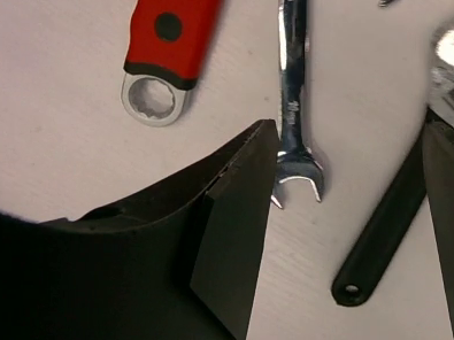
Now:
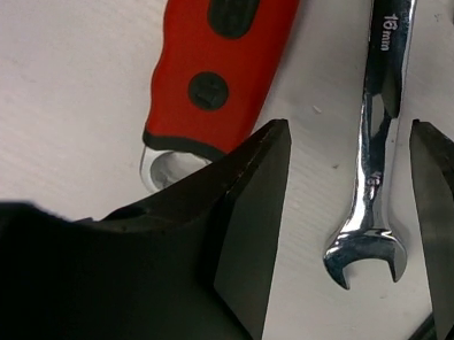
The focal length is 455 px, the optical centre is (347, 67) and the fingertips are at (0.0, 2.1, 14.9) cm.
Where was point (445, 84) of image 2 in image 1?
[339, 27]
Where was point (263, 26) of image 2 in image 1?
out of view
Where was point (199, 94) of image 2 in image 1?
[162, 30]
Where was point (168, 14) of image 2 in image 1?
out of view
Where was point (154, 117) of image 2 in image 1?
[132, 49]
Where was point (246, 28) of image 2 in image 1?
out of view
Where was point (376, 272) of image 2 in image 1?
[304, 193]
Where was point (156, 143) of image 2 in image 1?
[133, 69]
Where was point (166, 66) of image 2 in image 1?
[139, 10]
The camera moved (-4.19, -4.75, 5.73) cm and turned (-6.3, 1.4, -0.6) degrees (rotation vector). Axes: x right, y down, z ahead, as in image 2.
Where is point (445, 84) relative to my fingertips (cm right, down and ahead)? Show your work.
In image 1: (339, 27)
Lens distortion: small
Without the rotation = (339, 27) rotated by (6.3, -1.4, 0.6) degrees = (328, -24)
Shift in x = 328 − 445 = -117 px
Pixels from centre = 328 − 347 = -19 px
Depth = (focal length × move right − pixels from centre × move ahead) ÷ shift = (455 × (-4.19) − (-19) × 5.73) ÷ (-117) = (-1906.45 − (-108.87)) ÷ (-117) = -1797.58 ÷ (-117) = 15.4 cm
Right of the camera = (x − centre x) × depth ÷ focal length = (445 − 347) × 15.4 ÷ 455 = 3.3 cm
Down from the camera = (y − centre y) × depth ÷ focal length = (84 − 67) × 15.4 ÷ 455 = 0.6 cm
Offset = (right, down, depth) − fingertips = (3.3, 0.6, 15.4) − (0.0, 2.1, 14.9) = (3.3, -1.5, 0.5) cm
Would closing now pinch that exact spot? maybe
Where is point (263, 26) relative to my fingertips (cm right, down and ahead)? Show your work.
In image 1: out of view, so can't triangulate
Depth by eye ≈ 12.9 cm
Right of the camera = (x − centre x) × depth ÷ focal length = (263 − 347) × 12.9 ÷ 455 = -2.4 cm
Down from the camera = (y − centre y) × depth ÷ focal length = (26 − 67) × 12.9 ÷ 455 = -1.2 cm
Offset = (right, down, depth) − fingertips = (-2.4, -1.2, 12.9) − (0.0, 2.1, 14.9) = (-2.4, -3.3, -2.0) cm
Would closing now pinch that exact spot? no
